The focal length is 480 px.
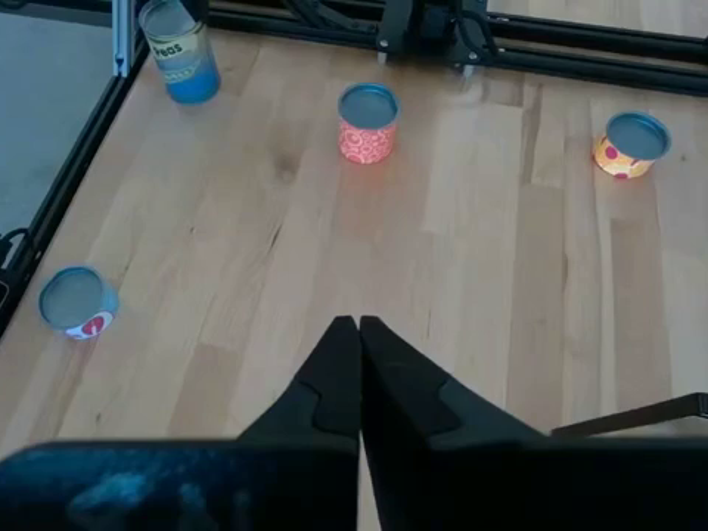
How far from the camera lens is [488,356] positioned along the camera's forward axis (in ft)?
1.47

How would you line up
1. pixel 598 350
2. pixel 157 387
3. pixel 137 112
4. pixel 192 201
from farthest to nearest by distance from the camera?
pixel 137 112 > pixel 192 201 > pixel 598 350 > pixel 157 387

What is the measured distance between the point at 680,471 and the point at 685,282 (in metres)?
0.54

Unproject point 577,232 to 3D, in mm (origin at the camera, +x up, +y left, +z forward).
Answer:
(34, -227, 510)

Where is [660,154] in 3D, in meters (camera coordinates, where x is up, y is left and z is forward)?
(0.115, -0.313, 0.518)

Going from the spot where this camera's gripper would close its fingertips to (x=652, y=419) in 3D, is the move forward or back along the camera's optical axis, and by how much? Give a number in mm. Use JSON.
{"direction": "forward", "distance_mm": 183}

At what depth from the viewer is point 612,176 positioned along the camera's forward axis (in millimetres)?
542

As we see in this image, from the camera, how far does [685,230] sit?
1.694 feet

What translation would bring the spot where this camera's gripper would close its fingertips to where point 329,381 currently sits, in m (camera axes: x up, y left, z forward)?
(0.000, 0.004, -0.035)

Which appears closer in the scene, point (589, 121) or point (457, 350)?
point (457, 350)

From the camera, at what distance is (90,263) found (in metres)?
0.47

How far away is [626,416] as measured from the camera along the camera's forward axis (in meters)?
0.32

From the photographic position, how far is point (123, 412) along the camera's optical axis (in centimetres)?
40.7

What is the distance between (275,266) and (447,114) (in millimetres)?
276

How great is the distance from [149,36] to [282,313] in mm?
322

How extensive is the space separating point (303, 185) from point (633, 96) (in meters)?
0.41

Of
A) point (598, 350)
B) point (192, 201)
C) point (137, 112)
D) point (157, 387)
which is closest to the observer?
point (157, 387)

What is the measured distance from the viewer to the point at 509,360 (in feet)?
1.47

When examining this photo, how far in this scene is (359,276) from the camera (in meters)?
0.47

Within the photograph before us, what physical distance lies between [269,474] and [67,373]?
1.547 feet

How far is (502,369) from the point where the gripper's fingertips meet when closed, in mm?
367

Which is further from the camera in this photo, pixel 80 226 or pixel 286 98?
pixel 286 98

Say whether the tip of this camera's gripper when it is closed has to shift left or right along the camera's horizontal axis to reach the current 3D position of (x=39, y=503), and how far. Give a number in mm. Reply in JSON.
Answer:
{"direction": "left", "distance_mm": 23}

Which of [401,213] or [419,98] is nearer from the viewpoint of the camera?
[401,213]

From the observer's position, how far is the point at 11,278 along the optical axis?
0.44m

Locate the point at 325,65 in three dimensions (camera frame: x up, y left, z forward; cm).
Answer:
(25.1, 3.7, 59.6)

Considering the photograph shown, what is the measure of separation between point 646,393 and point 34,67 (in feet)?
6.86
